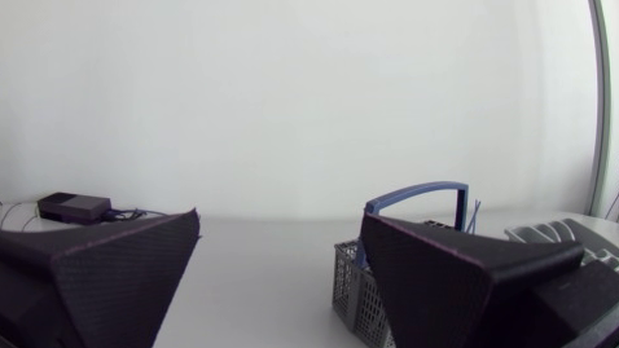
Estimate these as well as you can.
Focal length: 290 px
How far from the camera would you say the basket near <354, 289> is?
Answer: 38.0 cm or so.
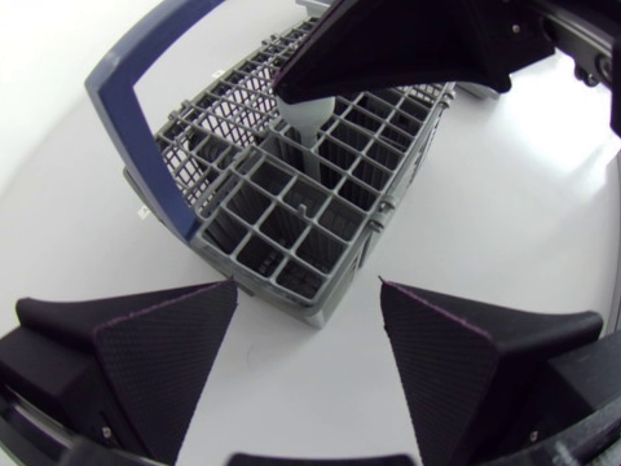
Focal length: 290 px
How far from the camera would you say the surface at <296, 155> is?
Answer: 15.8 cm or so.
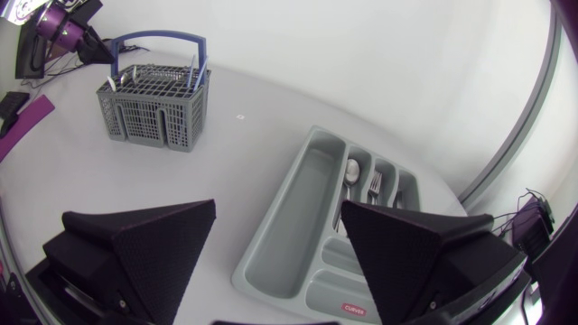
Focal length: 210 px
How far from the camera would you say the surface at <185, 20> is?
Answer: 65.6 cm or so.
